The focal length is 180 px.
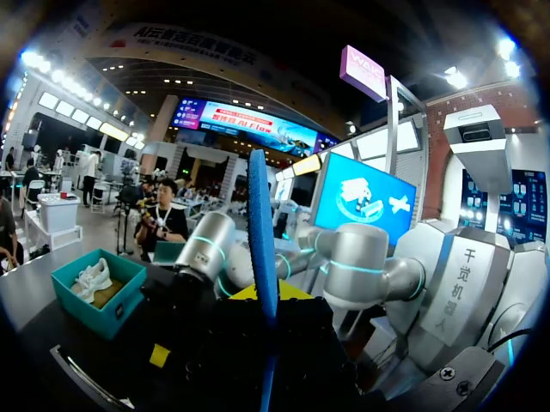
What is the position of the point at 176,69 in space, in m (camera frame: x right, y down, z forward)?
(-3.284, -4.781, 4.085)

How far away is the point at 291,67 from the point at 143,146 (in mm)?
6246

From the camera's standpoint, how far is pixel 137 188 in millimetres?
2164

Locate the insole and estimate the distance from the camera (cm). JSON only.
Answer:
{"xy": [261, 250], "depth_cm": 7.0}

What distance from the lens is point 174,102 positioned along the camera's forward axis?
5684 mm

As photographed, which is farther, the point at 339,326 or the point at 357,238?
the point at 339,326

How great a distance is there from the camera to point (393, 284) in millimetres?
336

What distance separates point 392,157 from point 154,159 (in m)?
7.60

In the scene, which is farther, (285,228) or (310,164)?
(310,164)

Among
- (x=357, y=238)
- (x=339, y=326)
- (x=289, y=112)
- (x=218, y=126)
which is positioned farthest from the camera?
(x=218, y=126)

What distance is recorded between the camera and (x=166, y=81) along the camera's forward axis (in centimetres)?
472.3

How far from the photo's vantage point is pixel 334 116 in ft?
17.34

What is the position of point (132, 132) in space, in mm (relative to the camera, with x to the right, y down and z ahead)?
(-5900, -3253, 5394)

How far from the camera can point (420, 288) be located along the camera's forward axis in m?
0.34

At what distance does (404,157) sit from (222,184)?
6047 mm

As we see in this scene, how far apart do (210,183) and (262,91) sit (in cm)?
389.6

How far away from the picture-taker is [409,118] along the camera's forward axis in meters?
2.09

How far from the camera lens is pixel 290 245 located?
8.187ft
